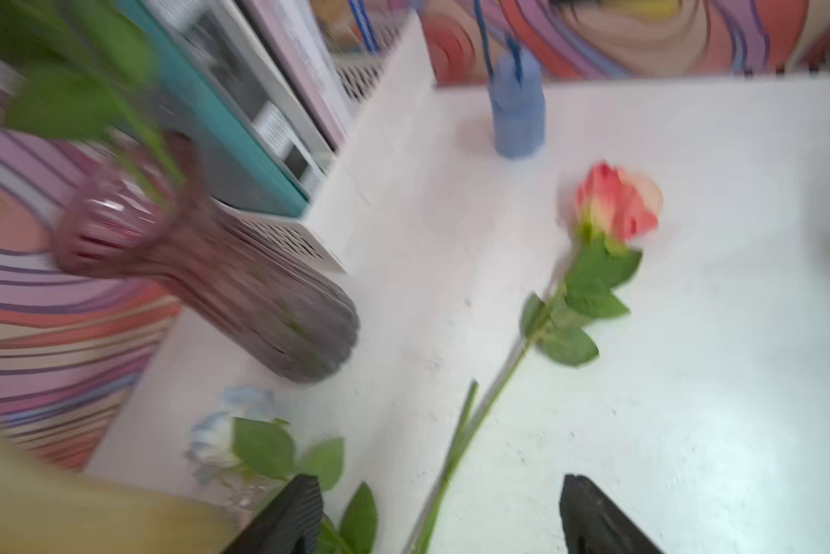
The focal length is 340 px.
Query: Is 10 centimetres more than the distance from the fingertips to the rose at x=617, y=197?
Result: nope
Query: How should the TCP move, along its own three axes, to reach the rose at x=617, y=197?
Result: right by 16.0 centimetres, up by 2.8 centimetres, forward by 24.8 centimetres
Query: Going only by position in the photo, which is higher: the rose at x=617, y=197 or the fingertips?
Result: the rose at x=617, y=197
